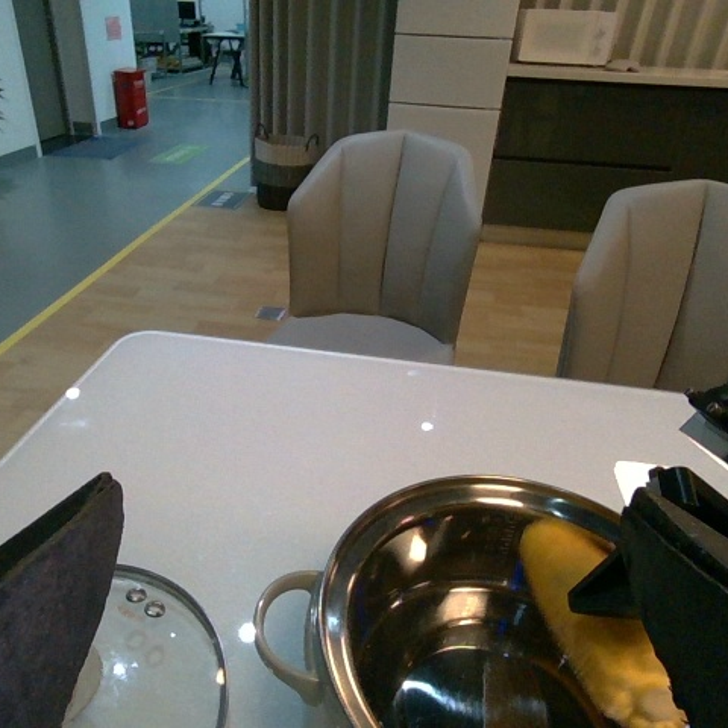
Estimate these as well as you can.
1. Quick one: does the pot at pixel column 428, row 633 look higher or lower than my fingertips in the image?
lower
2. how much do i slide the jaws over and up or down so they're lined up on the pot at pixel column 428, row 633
right 6.9 cm and down 28.9 cm
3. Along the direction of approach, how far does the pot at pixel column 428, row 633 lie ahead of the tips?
18.9 cm
